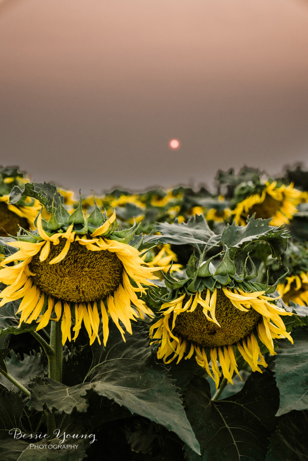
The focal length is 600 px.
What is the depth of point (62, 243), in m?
0.845
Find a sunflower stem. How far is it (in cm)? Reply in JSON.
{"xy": [53, 367], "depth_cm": 94.9}
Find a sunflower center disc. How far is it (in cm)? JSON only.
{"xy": [78, 273], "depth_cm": 86.2}
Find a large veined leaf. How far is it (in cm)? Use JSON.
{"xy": [121, 385], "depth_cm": 86.0}
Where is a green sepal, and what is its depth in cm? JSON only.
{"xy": [95, 217], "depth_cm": 84.6}
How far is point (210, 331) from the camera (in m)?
0.941
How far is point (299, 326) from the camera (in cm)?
100.8
